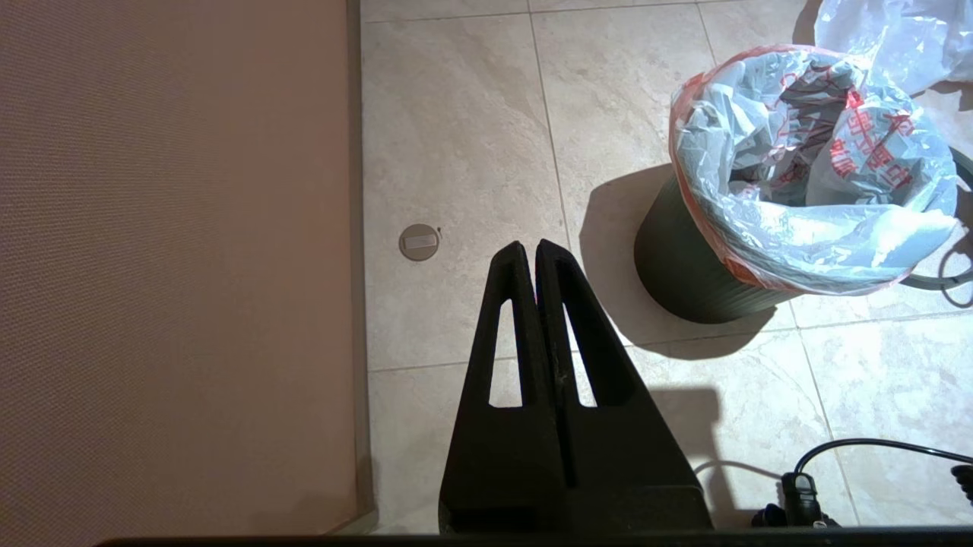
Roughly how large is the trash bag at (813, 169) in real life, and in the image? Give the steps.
Real size ≈ 26.1 cm
Edges: (754, 49), (873, 290)
Size in the image = √((873 - 754)² + (290 - 49)²) = 269 px
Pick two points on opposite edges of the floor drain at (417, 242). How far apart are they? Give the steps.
Real size ≈ 5.7 cm
Edges: (399, 242), (438, 242)
Size in the image = 438 - 399 = 39 px
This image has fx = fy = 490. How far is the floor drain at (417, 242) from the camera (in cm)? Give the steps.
Depth = focal length · real size / size in the image = 490 · 5.7 / 39 = 71.6 cm
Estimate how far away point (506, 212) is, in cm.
75.6
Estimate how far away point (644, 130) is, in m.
0.82
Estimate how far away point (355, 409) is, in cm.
58.1
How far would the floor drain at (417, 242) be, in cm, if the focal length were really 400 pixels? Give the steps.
Depth = focal length · real size / size in the image = 400 · 5.7 / 39 = 58.5 cm
